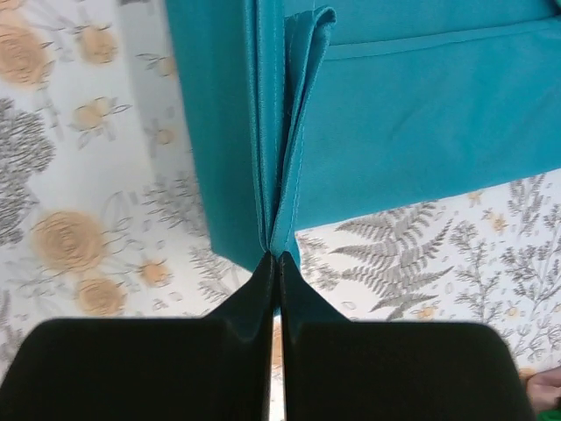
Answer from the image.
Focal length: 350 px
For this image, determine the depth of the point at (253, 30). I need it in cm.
Looks like 12.2 centimetres.

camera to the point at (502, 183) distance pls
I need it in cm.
Looks like 27.2 centimetres.

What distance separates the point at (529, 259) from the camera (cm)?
Maybe 30.3 centimetres.

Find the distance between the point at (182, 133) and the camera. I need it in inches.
Roughly 8.1 inches.

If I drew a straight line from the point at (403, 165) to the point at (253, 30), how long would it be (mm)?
157 millimetres

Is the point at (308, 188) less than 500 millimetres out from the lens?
Yep.

